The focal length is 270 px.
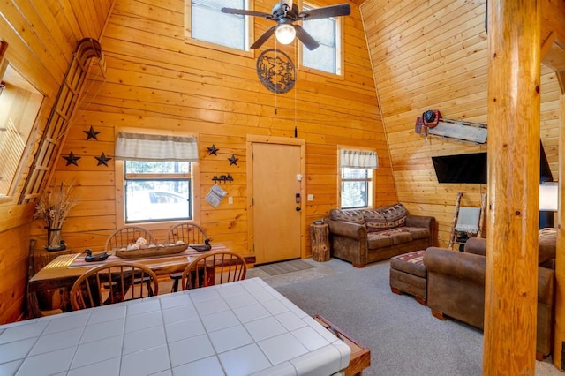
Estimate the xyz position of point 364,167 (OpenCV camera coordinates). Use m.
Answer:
(1.66, -0.42, 5.58)

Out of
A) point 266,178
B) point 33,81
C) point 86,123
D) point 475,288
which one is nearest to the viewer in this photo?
point 33,81

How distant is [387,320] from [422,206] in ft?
11.9

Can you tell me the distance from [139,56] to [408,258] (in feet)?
14.2

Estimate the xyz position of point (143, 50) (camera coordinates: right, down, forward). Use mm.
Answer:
(-1886, -1862, 3711)

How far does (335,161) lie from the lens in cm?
528

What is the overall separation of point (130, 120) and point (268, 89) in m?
2.18

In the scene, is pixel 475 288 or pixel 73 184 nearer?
pixel 475 288

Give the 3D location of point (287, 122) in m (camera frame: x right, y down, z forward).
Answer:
(0.08, -1.15, 4.77)

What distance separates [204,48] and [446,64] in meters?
3.77

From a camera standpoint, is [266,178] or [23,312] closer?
[23,312]

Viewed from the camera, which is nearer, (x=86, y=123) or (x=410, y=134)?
(x=86, y=123)

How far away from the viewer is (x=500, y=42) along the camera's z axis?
60.7 inches

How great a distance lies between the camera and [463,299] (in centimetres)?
251

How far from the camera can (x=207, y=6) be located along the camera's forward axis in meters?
4.15

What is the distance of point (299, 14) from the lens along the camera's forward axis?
270 centimetres

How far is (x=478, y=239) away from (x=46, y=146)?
4289 millimetres

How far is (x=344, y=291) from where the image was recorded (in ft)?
11.3

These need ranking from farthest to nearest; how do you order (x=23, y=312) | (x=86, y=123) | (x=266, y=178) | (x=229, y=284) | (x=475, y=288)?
1. (x=266, y=178)
2. (x=86, y=123)
3. (x=23, y=312)
4. (x=475, y=288)
5. (x=229, y=284)

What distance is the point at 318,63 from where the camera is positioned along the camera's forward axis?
5125 millimetres

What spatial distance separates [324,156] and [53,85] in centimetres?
394

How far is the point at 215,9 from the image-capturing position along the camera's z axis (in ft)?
13.8

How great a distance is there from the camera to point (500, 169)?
1532 mm
